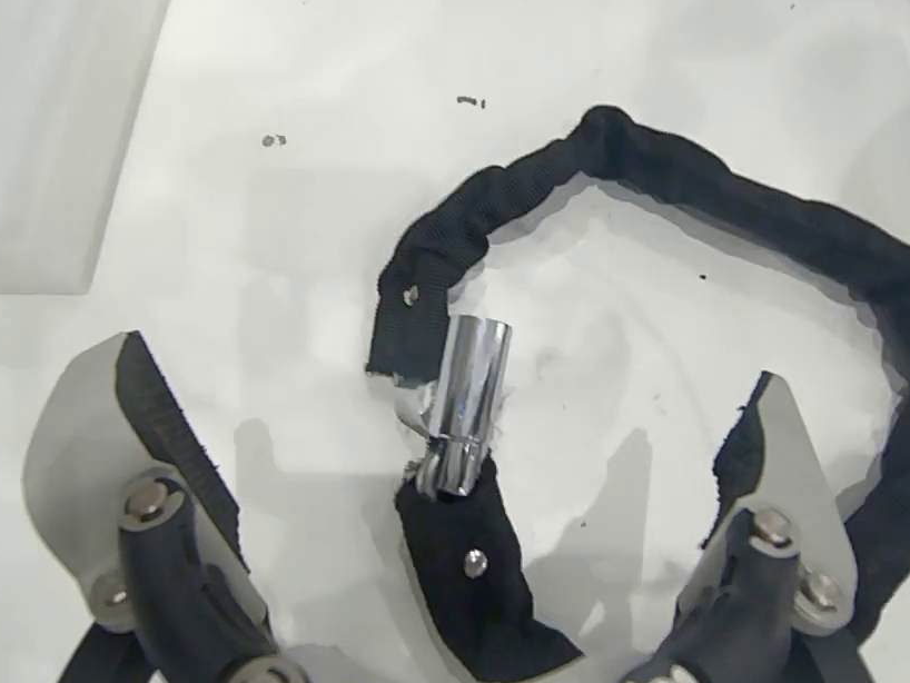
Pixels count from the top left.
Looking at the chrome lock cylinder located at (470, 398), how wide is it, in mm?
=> ~19 mm.
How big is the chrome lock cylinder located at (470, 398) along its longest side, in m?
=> ~0.049 m.
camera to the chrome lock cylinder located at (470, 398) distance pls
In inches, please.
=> ~5.7 in.
